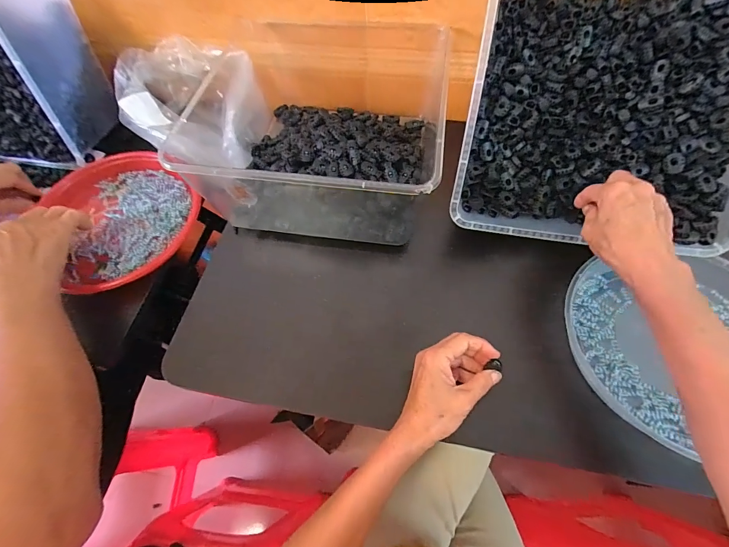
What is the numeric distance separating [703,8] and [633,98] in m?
0.107

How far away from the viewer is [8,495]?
0.887 ft

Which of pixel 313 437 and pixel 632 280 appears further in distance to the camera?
pixel 313 437

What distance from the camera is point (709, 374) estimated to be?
25.5cm

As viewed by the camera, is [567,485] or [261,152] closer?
[261,152]

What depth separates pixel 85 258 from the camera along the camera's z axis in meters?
0.481

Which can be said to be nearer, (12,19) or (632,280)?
(632,280)

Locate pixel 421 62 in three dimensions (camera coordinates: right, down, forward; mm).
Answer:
(86, -316, 508)

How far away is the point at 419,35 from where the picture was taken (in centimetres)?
47.6

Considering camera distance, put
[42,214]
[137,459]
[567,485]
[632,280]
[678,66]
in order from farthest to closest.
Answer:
1. [567,485]
2. [137,459]
3. [42,214]
4. [678,66]
5. [632,280]

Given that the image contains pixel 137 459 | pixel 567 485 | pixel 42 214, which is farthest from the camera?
pixel 567 485

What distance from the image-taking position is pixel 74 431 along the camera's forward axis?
326mm

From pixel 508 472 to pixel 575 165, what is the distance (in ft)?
3.111

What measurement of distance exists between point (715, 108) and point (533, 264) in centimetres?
24.5

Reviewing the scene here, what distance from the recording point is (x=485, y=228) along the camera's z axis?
1.307 feet

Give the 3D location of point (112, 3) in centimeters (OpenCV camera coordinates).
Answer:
(-39.6, -42.5, 53.2)

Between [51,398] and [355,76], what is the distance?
570 mm

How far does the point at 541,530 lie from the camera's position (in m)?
0.911

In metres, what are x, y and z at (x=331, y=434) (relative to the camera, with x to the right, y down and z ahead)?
(-0.081, 0.396, 0.831)

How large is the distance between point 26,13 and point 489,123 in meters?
0.642

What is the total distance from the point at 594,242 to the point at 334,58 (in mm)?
452

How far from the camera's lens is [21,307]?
33.4cm

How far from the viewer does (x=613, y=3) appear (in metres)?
0.394
